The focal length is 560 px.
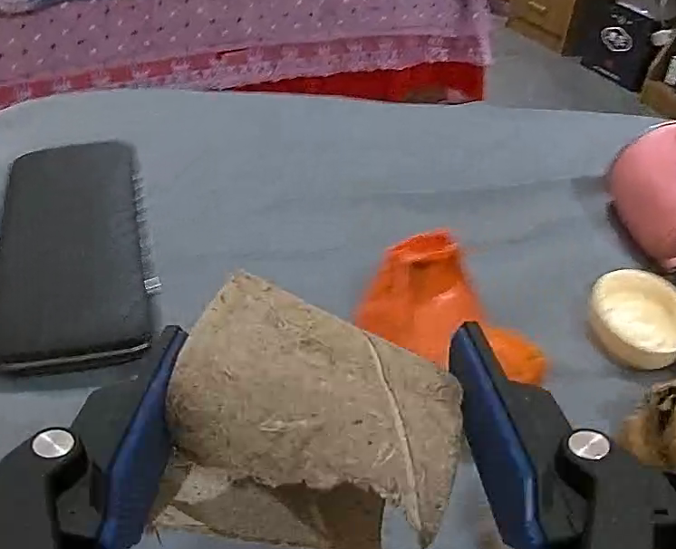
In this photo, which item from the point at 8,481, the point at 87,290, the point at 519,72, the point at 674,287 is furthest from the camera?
the point at 519,72

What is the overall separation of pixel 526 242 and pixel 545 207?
41 millimetres

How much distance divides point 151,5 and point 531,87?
4.653 feet

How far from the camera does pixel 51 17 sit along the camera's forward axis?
796 millimetres

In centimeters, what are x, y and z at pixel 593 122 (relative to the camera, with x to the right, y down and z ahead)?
(22.4, -12.5, 43.8)

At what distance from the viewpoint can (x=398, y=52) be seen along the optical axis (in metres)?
1.17

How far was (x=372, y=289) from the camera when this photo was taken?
0.784 ft

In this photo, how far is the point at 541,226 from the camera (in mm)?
325

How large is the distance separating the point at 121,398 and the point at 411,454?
54mm

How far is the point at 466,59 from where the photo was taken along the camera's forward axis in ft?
4.04

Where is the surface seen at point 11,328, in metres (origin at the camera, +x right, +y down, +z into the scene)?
(-0.139, 0.027, 0.211)

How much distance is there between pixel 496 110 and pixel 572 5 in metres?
2.08

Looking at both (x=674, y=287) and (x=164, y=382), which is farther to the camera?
(x=674, y=287)

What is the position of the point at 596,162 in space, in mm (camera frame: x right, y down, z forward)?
(196, -79, 386)

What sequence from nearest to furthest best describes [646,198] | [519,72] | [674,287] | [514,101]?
[674,287] → [646,198] → [514,101] → [519,72]

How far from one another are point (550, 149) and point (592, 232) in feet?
0.30

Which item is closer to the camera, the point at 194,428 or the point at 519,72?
the point at 194,428

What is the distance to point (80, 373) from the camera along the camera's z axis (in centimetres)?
21.7

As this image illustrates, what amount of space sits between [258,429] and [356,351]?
28 millimetres

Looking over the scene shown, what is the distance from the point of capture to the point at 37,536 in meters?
0.06

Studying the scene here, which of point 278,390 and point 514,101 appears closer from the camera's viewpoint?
point 278,390

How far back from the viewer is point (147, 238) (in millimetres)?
281

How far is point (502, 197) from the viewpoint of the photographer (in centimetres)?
34.0
